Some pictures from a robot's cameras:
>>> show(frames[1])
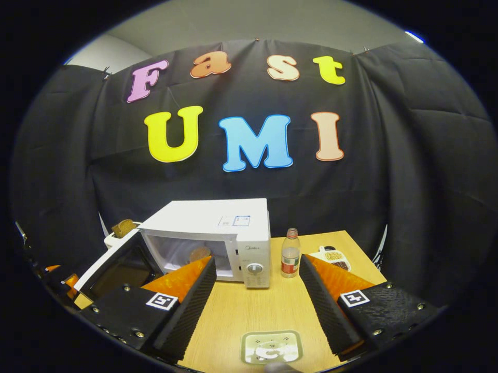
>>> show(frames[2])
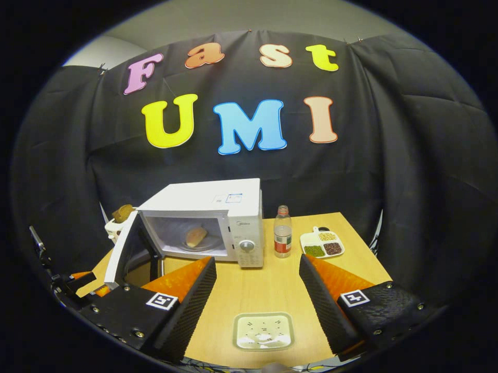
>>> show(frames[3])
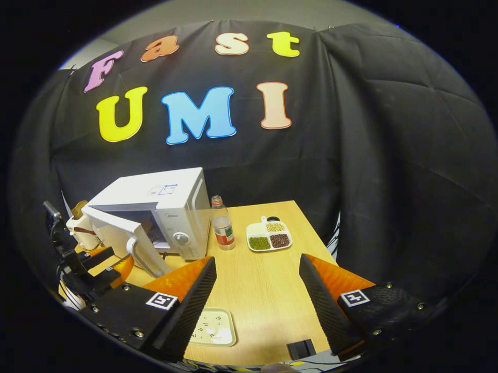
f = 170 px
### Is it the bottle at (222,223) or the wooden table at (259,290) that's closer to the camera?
the wooden table

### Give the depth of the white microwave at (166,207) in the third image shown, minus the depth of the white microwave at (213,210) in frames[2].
-7cm

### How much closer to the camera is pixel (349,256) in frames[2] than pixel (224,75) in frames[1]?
22cm

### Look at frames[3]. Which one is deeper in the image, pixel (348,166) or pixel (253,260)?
pixel (348,166)

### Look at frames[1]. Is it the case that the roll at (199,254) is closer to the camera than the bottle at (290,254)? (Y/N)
N

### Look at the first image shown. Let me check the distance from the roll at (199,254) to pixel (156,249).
~16cm

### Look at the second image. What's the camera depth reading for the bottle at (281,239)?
~52cm

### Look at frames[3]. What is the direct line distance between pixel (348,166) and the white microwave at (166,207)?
~80cm

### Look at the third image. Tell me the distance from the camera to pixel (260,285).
~40cm

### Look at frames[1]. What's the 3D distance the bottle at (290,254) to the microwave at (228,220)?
~23cm

